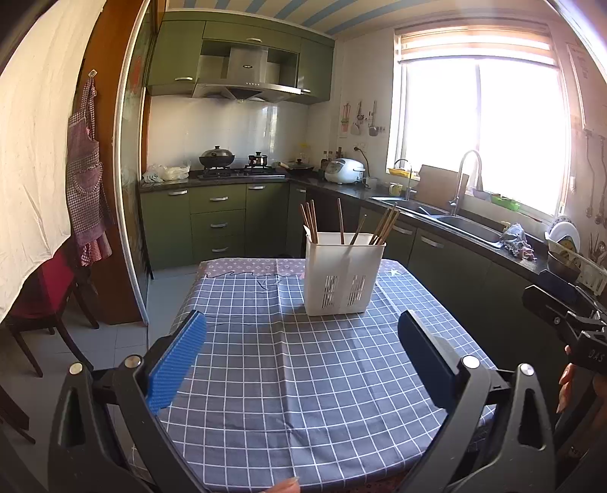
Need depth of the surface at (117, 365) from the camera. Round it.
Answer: 87 centimetres
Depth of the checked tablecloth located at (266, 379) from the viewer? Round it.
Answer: 30 centimetres
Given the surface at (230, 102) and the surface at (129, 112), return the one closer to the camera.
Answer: The surface at (129, 112)
